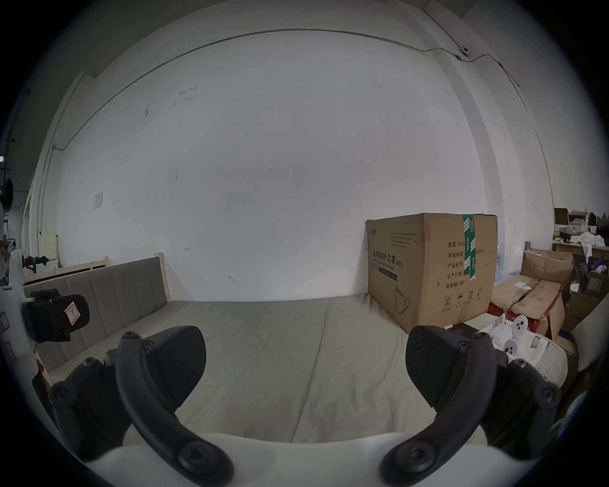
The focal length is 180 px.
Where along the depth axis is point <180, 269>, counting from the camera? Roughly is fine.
Depth: 113 cm.
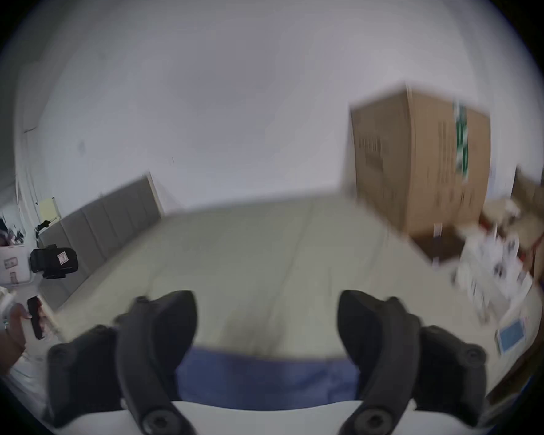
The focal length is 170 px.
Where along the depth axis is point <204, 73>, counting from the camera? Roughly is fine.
Depth: 83 cm.
